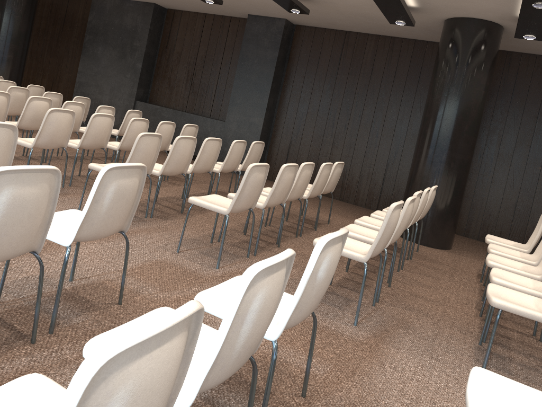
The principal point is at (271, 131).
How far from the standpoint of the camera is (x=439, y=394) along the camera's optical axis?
102 inches

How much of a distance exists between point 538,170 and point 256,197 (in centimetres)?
540

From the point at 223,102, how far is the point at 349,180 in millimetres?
3163

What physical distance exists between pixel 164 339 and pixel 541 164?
7.83 metres

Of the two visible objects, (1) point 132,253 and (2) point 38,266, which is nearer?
(2) point 38,266

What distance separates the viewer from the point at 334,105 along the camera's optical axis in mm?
8817

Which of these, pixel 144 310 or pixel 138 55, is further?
pixel 138 55

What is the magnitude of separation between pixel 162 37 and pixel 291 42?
3235mm

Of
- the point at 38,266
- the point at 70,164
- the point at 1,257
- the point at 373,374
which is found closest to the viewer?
the point at 1,257

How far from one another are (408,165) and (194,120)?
4.39 m

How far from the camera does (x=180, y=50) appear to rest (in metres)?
10.4

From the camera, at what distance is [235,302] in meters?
1.31

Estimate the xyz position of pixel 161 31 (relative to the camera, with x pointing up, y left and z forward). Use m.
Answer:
(2.32, 2.52, 10.69)

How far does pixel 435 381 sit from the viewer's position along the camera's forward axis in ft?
8.93

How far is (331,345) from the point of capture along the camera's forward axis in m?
2.88

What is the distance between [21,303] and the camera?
2573 millimetres

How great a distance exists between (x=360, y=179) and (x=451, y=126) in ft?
8.42

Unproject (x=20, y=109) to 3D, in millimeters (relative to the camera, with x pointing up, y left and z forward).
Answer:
(347, 3896, 7211)

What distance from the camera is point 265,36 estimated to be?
908 centimetres

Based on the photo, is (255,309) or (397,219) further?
(397,219)

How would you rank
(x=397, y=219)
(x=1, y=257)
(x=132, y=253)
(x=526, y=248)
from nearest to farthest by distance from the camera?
(x=1, y=257)
(x=397, y=219)
(x=132, y=253)
(x=526, y=248)

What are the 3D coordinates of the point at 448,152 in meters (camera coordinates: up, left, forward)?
(-0.28, -2.41, 6.28)

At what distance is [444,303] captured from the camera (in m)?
4.14
